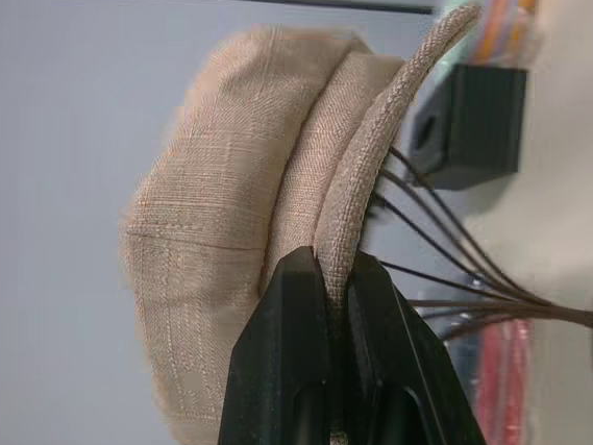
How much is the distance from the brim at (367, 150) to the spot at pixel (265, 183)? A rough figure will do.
Measured in 3D, the distance from the brim at (367, 150) to the spot at pixel (265, 183) is 0.04 metres.
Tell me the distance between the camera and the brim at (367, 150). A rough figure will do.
The brim at (367, 150) lies at roughly 0.08 metres from the camera.
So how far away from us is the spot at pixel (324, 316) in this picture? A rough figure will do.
The z-distance from the camera to the spot at pixel (324, 316) is 0.07 metres.
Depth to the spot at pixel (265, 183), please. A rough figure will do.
From where the picture was taken, the spot at pixel (265, 183) is about 0.11 metres away.
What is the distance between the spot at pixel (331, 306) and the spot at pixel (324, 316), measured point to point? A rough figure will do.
A string stretched from the spot at pixel (331, 306) to the spot at pixel (324, 316) would measure 0.01 metres.
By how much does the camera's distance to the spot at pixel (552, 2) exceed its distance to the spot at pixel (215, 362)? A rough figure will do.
The spot at pixel (552, 2) sits deeper in the scene than the spot at pixel (215, 362), by 0.34 metres.
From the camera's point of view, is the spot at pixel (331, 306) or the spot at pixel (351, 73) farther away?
Comparing the spot at pixel (351, 73) with the spot at pixel (331, 306), the object at greater depth is the spot at pixel (351, 73).
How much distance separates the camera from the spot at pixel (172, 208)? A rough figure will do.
The range from the camera to the spot at pixel (172, 208) is 0.11 metres.
